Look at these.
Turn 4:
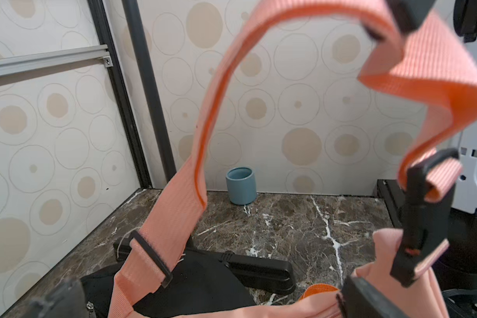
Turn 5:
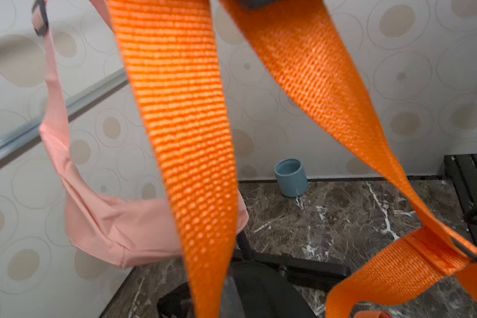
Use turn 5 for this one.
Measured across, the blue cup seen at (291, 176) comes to 7.5 centimetres.
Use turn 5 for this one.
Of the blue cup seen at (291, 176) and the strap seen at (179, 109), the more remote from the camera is the blue cup.
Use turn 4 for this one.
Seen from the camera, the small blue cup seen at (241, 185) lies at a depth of 66.1 centimetres.
